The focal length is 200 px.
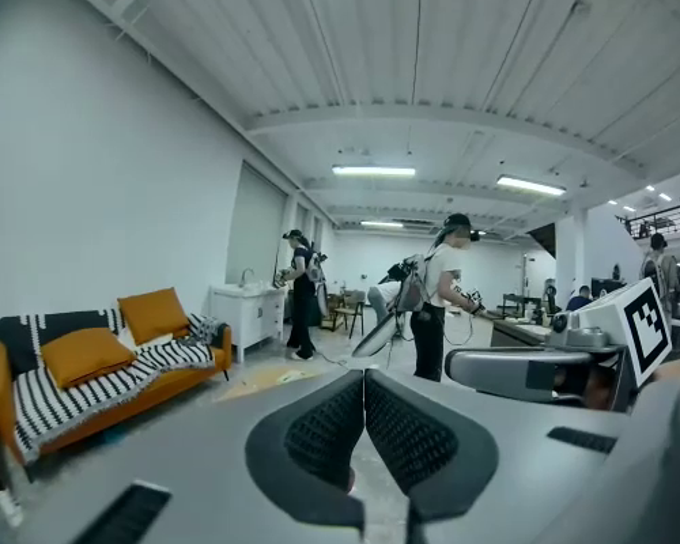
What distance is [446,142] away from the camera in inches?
87.05

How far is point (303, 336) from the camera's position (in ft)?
8.062

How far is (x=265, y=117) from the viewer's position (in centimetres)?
210.2

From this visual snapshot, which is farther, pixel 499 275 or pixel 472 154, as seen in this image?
pixel 499 275

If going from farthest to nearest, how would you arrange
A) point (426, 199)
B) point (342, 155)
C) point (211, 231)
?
point (426, 199) > point (342, 155) > point (211, 231)

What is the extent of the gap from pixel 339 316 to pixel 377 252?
181.8 cm

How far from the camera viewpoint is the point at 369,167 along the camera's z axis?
2.662 metres

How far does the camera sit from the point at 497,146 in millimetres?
1989

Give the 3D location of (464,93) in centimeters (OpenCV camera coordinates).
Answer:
(115.5, -174.2, 138.7)

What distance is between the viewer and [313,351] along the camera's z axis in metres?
2.707

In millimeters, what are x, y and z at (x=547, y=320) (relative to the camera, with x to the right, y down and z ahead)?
(1779, 434, 1259)

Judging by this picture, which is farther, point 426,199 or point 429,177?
point 426,199

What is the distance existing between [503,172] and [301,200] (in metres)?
3.937

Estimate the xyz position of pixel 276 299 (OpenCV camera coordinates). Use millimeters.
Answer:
(-889, 390, 2852)

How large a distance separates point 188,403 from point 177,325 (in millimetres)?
641

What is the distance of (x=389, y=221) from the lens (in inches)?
186.58

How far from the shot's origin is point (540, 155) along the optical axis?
5.981ft

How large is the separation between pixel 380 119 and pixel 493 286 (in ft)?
15.339

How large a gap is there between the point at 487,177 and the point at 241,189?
13.009ft

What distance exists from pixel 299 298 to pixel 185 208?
1.590 meters

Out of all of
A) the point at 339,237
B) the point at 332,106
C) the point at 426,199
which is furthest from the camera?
the point at 339,237

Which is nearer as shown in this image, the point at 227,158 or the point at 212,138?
the point at 212,138

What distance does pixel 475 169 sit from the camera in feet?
8.789
